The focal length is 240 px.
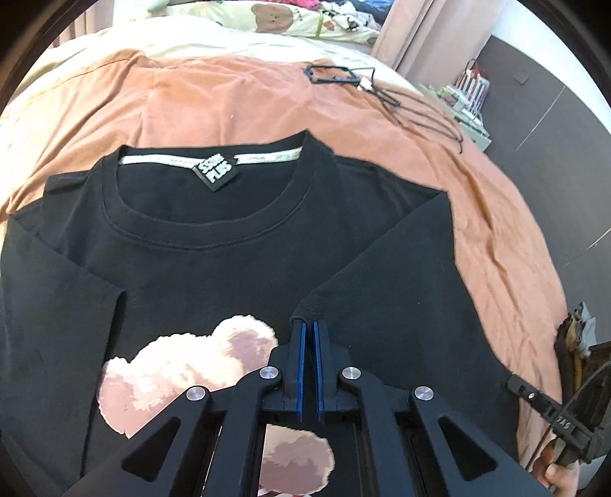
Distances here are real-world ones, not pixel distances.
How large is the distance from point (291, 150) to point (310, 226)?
0.081 m

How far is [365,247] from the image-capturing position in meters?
0.185

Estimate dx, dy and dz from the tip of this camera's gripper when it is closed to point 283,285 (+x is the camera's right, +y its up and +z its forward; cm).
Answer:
(-1.5, 2.1, 2.6)

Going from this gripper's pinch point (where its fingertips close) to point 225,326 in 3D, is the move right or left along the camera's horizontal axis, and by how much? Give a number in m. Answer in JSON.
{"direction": "left", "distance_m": 0.050}

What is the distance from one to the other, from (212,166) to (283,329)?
5.47 inches

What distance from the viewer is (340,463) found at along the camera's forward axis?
110mm

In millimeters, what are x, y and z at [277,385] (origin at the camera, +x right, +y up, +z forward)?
(-10, -40, 71)

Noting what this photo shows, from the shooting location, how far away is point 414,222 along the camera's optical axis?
197 mm

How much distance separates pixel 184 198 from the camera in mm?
156

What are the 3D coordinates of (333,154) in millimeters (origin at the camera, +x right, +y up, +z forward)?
(26, 107, 209)

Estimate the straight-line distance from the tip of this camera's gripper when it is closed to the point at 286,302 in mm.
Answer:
28

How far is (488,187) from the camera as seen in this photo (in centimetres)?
28.5

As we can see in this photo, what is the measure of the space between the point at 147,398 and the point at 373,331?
0.152 metres

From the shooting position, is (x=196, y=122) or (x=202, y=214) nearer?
(x=202, y=214)

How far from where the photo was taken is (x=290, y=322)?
0.139m

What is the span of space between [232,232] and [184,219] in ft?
0.123

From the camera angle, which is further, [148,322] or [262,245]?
[262,245]

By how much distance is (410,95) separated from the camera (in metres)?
0.466

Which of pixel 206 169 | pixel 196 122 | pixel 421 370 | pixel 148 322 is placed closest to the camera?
pixel 148 322

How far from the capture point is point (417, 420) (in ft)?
0.172

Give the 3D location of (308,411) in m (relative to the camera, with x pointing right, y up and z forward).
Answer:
(0.001, -0.084, 0.118)

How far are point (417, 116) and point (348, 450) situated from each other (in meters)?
0.545

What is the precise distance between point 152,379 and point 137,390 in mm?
14

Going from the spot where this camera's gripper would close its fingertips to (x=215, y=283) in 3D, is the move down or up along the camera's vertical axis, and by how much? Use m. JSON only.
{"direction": "up", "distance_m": 0.023}

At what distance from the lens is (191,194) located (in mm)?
159

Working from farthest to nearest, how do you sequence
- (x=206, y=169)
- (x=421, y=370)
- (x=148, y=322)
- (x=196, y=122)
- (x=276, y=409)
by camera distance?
(x=196, y=122) → (x=206, y=169) → (x=421, y=370) → (x=148, y=322) → (x=276, y=409)

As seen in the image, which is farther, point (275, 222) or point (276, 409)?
point (275, 222)
